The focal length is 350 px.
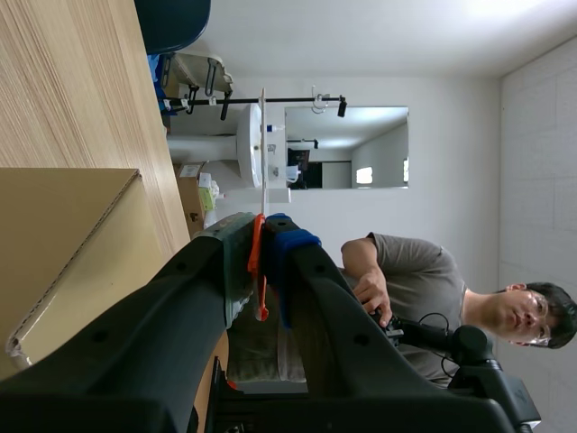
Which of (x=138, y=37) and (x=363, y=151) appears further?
(x=363, y=151)

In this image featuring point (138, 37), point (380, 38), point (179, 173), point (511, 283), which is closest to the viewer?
point (138, 37)

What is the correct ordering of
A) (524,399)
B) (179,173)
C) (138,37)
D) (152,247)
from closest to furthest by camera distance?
1. (152,247)
2. (138,37)
3. (524,399)
4. (179,173)

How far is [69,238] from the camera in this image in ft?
0.412

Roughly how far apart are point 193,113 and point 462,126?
182.5 centimetres

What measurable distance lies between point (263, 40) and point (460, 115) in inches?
56.06

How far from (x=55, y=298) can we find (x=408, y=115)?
255.3 cm

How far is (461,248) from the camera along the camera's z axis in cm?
246.7

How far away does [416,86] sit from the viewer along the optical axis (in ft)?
7.821

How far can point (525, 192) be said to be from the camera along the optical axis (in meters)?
2.166

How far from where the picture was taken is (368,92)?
2.403m

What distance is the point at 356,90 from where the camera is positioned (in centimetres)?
240.4

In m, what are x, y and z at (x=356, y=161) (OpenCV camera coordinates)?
(0.463, -0.386, 2.606)

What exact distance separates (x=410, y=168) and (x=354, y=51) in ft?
2.894

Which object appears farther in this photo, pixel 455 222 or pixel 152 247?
pixel 455 222

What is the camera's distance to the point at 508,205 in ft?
7.627

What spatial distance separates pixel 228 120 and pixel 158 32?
1955 mm

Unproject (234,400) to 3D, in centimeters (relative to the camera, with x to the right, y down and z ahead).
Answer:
(-14.2, 44.9, 84.2)

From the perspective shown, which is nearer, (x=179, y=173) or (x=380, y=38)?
(x=380, y=38)

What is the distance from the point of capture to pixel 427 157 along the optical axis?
243.0cm

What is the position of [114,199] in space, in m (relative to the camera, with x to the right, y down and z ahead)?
(-0.076, -0.006, 0.147)

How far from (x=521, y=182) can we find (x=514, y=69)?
28.78 inches

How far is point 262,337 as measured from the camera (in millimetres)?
1080
